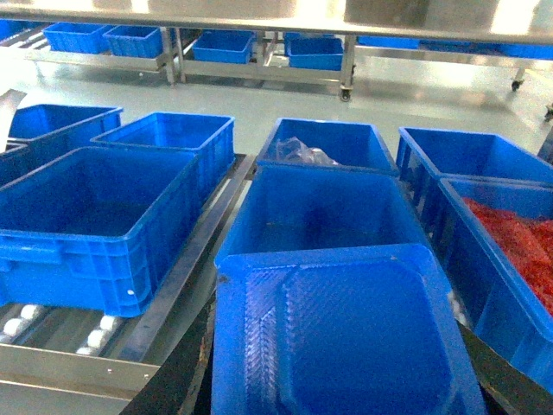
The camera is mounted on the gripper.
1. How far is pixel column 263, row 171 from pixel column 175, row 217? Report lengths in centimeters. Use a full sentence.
Pixel column 263, row 171 and pixel column 175, row 217 are 22.0 cm apart.
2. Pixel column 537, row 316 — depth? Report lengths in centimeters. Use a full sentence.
The z-distance from the camera to pixel column 537, row 316 is 41.3 cm.
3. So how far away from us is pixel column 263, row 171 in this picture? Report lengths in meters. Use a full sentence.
Pixel column 263, row 171 has a depth from the camera of 0.808 m.
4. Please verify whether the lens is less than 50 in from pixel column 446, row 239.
yes
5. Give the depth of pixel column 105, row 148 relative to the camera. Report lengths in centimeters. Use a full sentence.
The camera is separated from pixel column 105, row 148 by 90.3 cm.
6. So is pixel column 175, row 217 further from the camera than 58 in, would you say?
no
